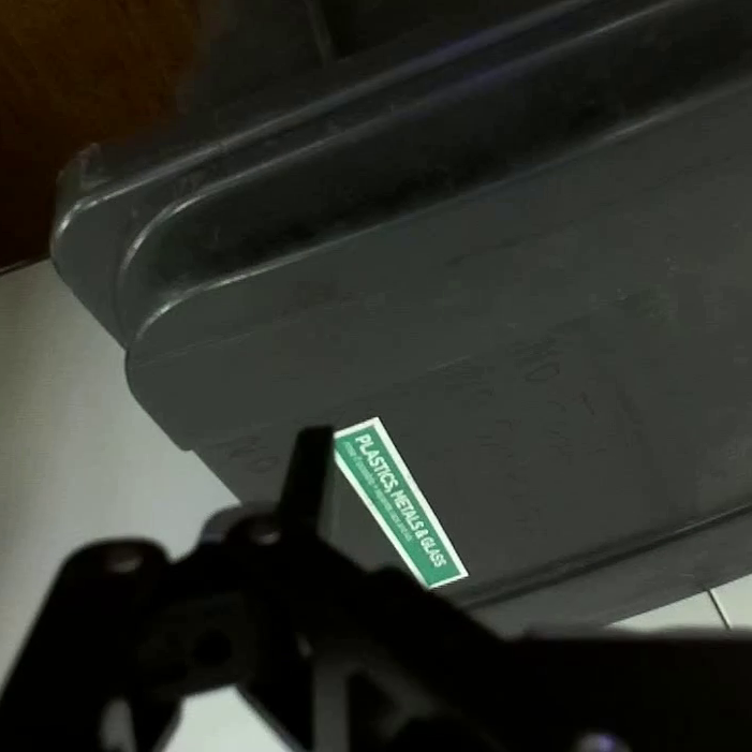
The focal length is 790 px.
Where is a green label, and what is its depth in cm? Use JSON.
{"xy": [398, 501], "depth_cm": 45.3}
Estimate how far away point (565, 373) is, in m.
0.403
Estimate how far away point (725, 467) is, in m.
0.504
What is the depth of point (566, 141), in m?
0.313
